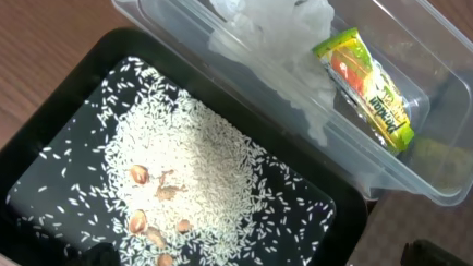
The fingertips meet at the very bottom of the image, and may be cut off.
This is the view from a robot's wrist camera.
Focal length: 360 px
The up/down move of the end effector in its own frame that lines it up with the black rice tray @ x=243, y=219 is 13.9 centimeters down.
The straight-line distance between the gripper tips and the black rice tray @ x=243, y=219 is 23.2 centimeters.
